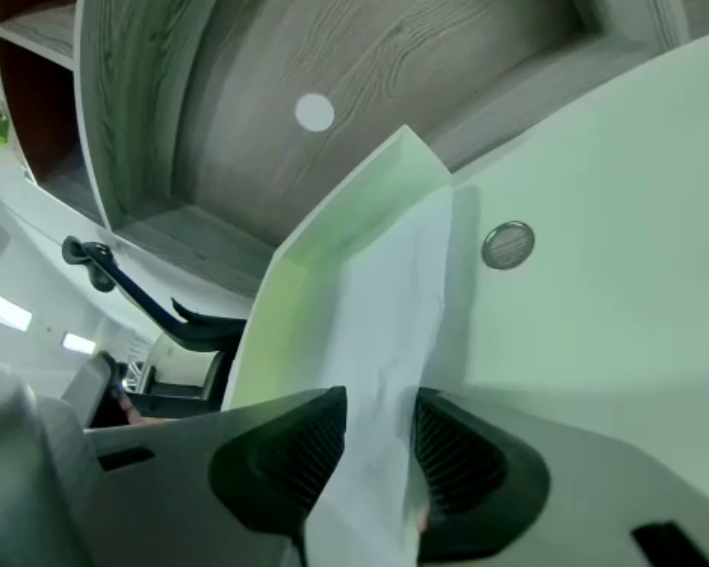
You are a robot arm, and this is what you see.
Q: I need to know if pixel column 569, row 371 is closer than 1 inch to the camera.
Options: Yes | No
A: No
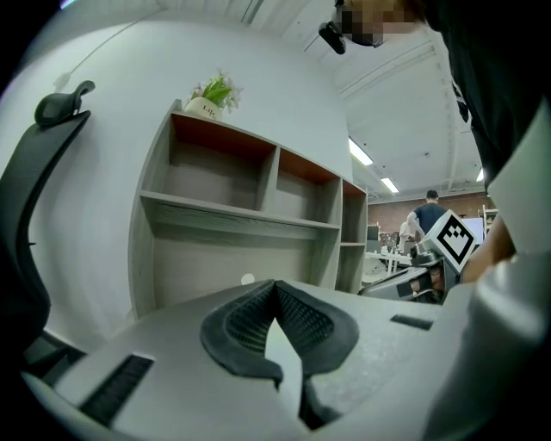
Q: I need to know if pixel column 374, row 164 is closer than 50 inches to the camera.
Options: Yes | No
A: No
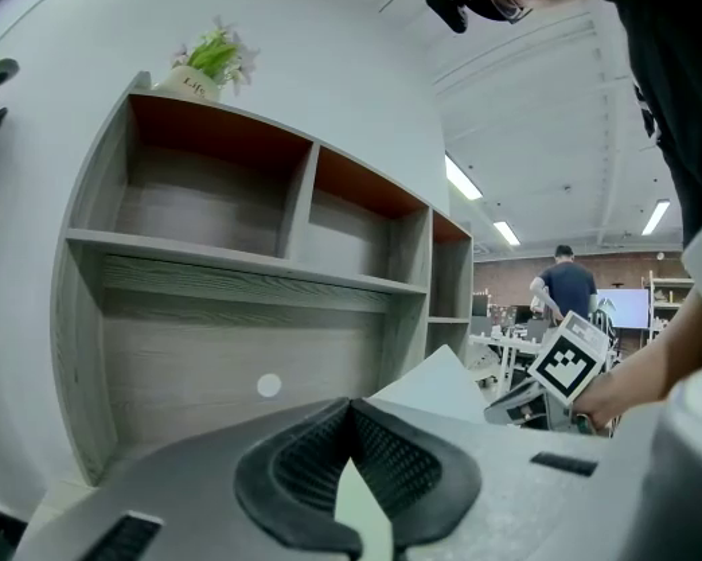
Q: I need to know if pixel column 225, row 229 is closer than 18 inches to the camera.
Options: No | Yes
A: Yes
